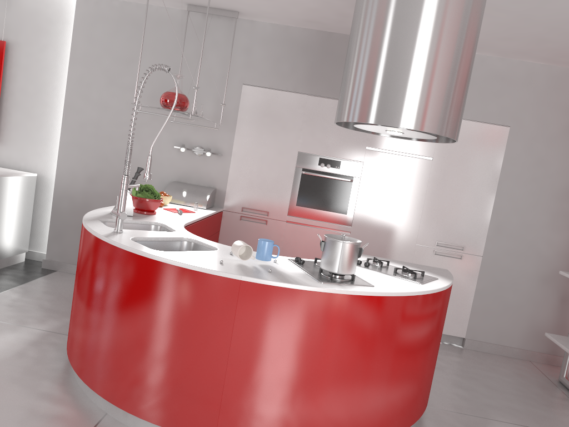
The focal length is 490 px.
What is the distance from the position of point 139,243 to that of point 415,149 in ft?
8.93

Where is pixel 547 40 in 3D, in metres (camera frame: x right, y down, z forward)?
(1.94, -1.27, 3.62)

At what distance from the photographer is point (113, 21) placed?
452 centimetres

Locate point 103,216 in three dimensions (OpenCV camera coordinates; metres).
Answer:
(-1.14, 0.02, 3.10)

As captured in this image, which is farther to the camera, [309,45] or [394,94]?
[309,45]

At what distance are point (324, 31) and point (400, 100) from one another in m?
2.36

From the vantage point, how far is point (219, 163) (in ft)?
15.0

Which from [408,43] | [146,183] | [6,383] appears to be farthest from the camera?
[146,183]

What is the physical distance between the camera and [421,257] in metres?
4.49

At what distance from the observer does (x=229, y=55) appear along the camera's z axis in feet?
14.7

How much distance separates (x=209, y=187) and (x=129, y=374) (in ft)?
8.03

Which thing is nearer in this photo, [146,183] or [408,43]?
[408,43]

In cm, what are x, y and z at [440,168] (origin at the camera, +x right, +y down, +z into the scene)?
(140, -40, 440)

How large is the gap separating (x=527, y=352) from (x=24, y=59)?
5520 mm

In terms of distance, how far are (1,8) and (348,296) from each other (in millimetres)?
4646

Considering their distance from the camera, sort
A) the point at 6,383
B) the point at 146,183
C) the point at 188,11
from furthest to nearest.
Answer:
the point at 146,183, the point at 188,11, the point at 6,383

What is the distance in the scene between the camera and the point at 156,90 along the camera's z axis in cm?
455

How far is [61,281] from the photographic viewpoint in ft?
14.7

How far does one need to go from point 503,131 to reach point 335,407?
10.1ft

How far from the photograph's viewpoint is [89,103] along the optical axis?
182 inches

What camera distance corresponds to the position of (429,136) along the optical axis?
2.54 metres

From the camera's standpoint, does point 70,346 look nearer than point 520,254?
Yes

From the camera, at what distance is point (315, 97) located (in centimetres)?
443
